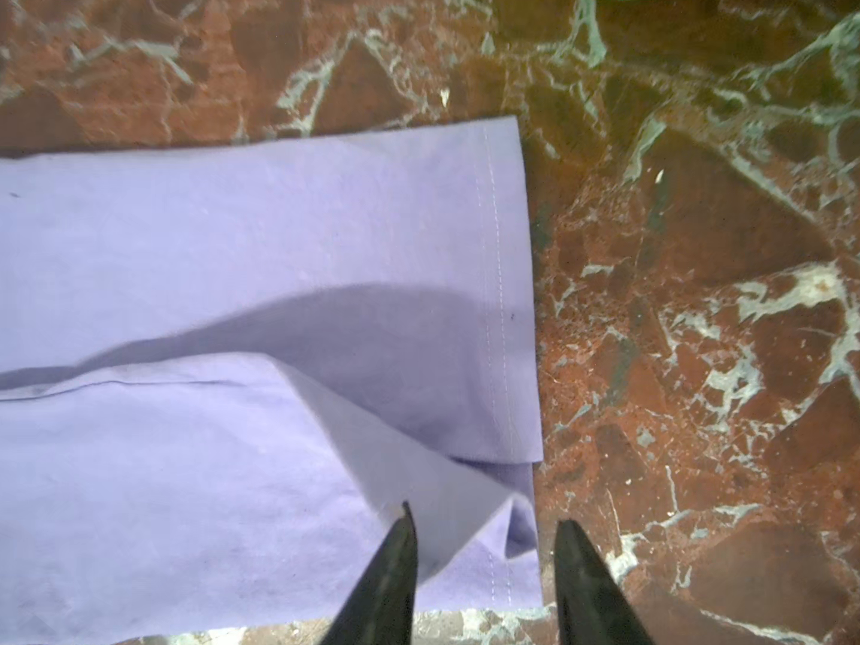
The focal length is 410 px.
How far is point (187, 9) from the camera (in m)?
0.177
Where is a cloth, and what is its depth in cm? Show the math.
Pixel: (230, 340)
Edge pixels: (202, 150), (238, 624)
Span in pixels = √((238 - 202)² + (624 - 150)²) = 475 px
Physical span ≈ 19.2 cm
Distance = focal length · physical span / span in pixels = 410 · 19.2 / 475 = 16.6 cm
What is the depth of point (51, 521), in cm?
17.1
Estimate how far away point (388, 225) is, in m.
0.176
